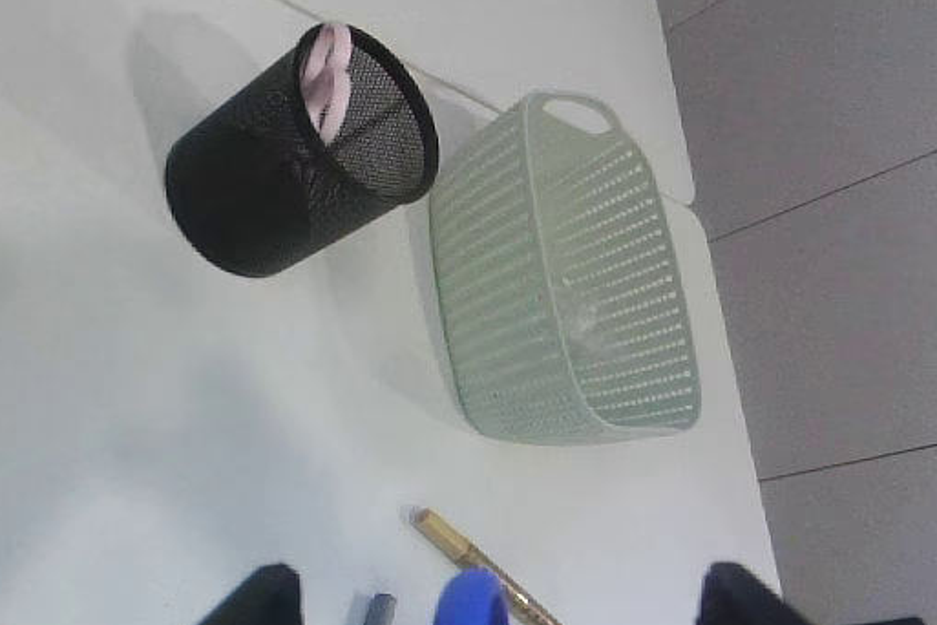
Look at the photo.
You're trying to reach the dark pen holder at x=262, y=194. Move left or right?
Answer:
Confirmed: left.
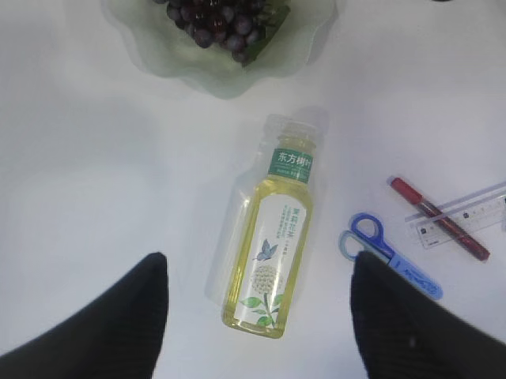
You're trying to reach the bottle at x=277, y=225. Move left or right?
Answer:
Confirmed: right.
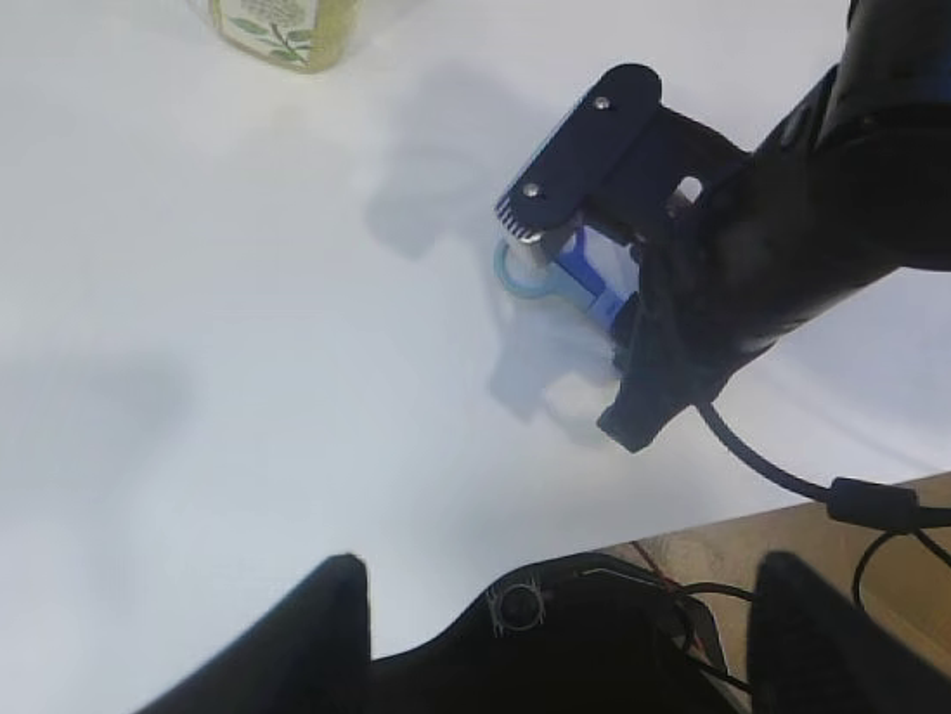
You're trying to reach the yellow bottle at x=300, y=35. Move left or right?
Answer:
Confirmed: left.
